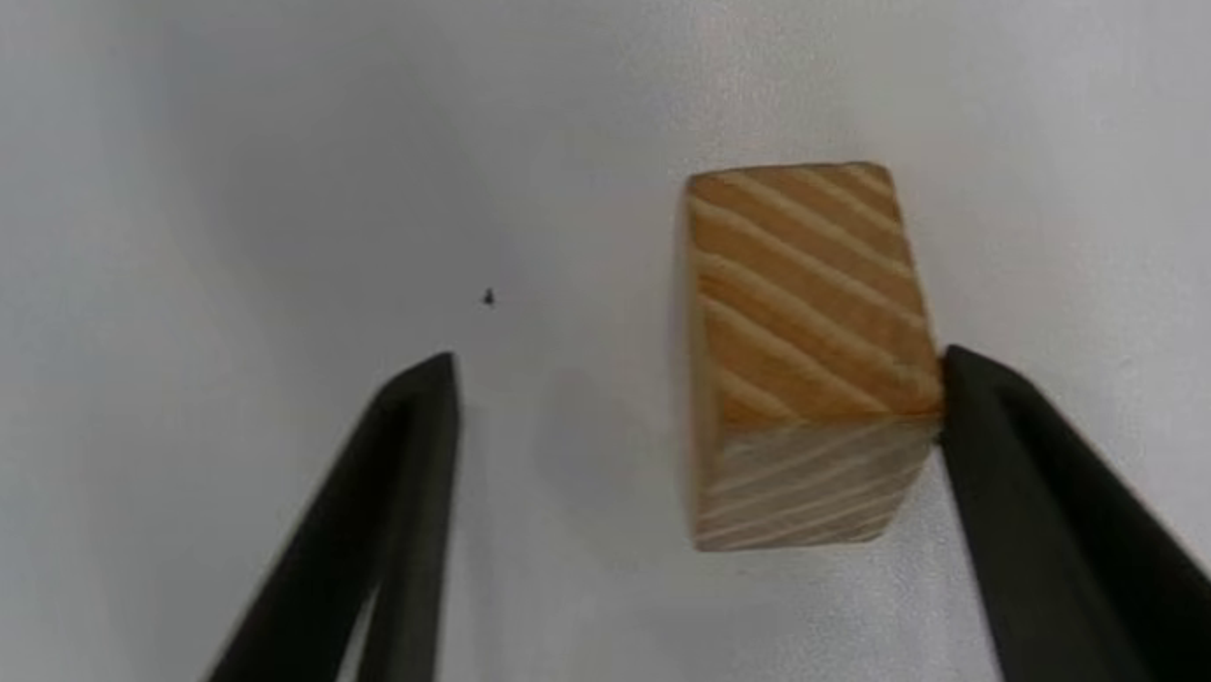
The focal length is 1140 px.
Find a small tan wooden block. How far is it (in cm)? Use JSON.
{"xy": [811, 331], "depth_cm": 12.3}
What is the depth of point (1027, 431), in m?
0.116
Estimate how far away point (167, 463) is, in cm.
13.8
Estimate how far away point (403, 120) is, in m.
0.130
